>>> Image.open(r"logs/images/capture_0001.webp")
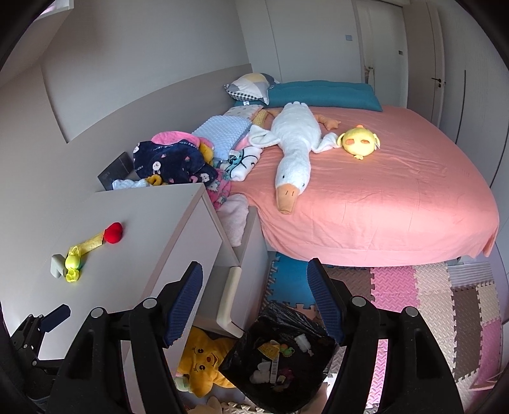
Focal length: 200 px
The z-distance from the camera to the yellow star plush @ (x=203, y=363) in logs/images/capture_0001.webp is 25.1in.
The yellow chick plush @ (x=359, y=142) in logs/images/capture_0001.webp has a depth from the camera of 32.1in.
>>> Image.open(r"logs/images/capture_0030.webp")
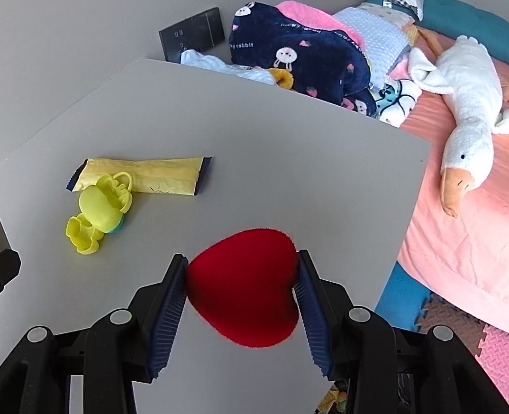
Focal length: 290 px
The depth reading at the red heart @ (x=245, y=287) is 4.1in.
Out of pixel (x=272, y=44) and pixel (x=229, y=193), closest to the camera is pixel (x=229, y=193).
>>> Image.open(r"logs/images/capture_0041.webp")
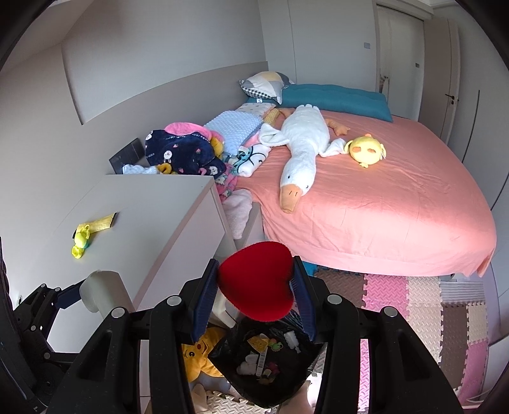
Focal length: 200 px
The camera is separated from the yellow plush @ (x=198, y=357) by 26.1in.
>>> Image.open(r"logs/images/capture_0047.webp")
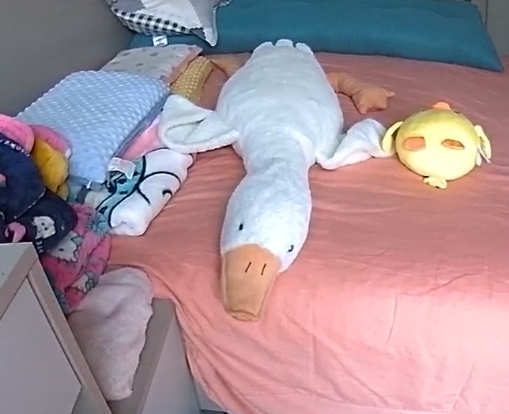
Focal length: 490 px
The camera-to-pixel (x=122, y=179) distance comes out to 34.3in.
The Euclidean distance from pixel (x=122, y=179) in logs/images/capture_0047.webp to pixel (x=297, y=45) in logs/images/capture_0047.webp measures 25.3in.
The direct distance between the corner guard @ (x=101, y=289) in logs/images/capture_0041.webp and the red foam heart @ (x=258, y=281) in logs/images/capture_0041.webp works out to 5.4in.
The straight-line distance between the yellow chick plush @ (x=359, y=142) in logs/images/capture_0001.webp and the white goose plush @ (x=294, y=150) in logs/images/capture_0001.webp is 13.9in.
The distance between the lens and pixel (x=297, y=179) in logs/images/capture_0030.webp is 10.3in.
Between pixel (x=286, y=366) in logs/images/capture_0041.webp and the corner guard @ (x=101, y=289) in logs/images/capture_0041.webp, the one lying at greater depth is pixel (x=286, y=366) in logs/images/capture_0041.webp.
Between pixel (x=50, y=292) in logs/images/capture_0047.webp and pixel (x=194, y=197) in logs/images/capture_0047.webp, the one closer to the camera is pixel (x=50, y=292) in logs/images/capture_0047.webp.
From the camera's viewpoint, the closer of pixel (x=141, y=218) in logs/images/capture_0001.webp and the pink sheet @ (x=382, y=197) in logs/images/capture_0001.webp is pixel (x=141, y=218) in logs/images/capture_0001.webp.
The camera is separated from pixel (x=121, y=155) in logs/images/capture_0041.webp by 24.3in.
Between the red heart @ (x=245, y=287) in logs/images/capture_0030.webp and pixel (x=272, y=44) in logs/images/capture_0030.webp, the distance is 20.9in.
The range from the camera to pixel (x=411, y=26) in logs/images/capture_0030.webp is 43.2in.
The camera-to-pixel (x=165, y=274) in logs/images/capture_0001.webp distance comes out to 11.1in.
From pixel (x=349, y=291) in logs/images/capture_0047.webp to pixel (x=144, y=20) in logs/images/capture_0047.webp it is 53.9in.
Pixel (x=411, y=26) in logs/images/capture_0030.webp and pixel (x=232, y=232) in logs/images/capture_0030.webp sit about 59.2in from each other.
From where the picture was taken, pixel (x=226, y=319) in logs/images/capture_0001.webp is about 19.4in away.
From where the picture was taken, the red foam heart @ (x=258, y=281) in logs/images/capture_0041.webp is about 4.0in away.
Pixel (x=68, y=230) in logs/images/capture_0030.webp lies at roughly 8.9in from the camera.
